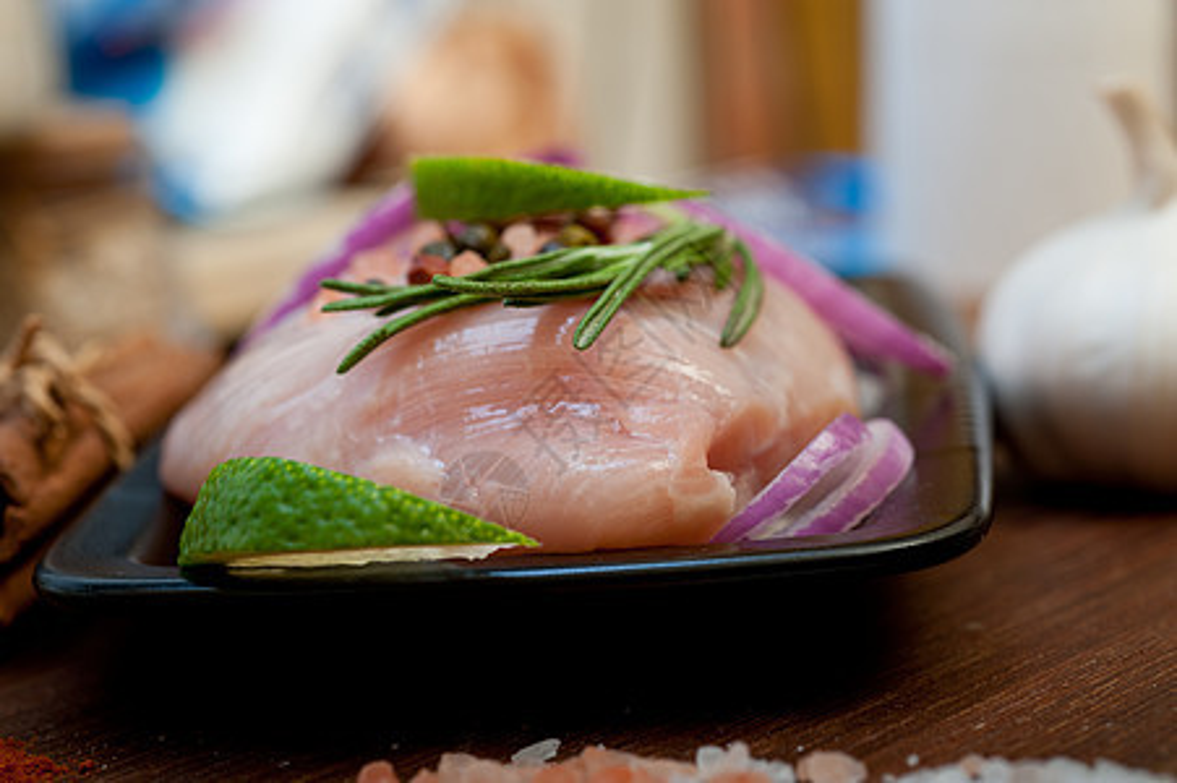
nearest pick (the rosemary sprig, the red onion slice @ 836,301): The rosemary sprig
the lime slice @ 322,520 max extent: 4.7 cm
